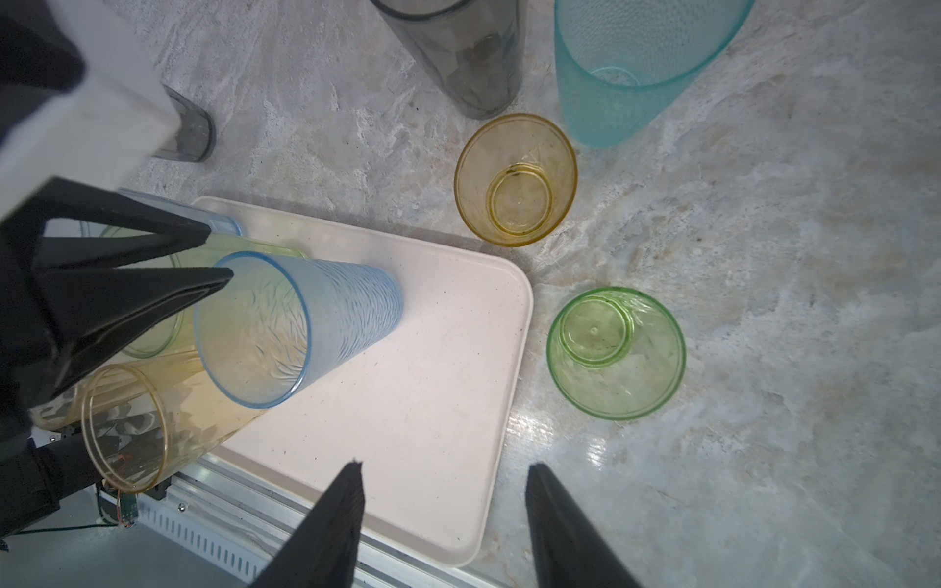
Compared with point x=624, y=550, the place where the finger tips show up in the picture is higher.
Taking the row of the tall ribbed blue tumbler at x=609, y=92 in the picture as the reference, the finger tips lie below it.
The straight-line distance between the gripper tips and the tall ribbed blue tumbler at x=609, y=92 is 6.7 inches.
